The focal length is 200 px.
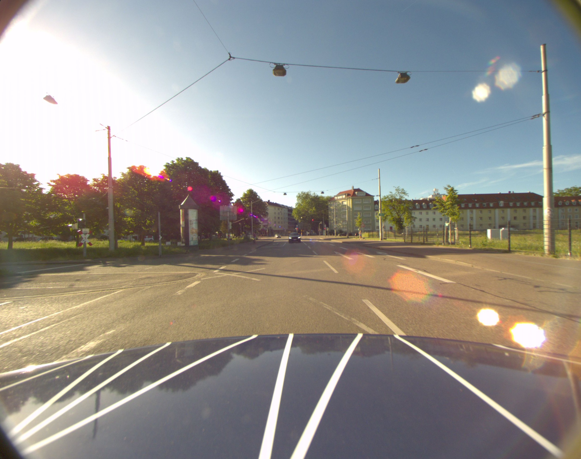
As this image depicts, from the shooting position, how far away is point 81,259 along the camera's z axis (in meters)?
15.9

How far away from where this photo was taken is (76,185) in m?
24.5

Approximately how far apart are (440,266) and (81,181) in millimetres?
39658

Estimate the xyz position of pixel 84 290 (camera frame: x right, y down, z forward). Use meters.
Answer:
(-6.78, 1.91, 6.68)

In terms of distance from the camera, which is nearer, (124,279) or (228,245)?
(124,279)

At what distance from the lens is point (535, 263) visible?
902cm

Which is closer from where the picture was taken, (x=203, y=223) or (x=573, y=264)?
(x=573, y=264)

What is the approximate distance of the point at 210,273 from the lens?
8684mm

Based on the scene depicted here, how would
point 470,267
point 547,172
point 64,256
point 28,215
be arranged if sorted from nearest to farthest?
point 470,267
point 547,172
point 64,256
point 28,215

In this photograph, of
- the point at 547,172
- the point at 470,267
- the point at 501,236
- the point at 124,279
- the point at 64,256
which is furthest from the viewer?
the point at 501,236

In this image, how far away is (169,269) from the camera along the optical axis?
10179mm

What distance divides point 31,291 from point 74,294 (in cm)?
210

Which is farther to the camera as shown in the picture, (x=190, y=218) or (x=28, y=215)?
(x=28, y=215)

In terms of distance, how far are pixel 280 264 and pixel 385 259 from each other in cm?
627

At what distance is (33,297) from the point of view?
610cm

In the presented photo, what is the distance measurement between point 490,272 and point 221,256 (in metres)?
15.7

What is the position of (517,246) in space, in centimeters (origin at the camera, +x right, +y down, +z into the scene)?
(1794, 114, 1622)

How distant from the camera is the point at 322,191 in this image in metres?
33.4

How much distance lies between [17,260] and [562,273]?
32.5 meters

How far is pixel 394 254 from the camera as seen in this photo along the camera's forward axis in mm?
14835

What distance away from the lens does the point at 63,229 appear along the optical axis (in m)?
23.1

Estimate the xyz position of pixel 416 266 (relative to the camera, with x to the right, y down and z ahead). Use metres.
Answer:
(5.79, 1.61, 9.48)

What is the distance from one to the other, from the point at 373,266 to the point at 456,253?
24.6ft
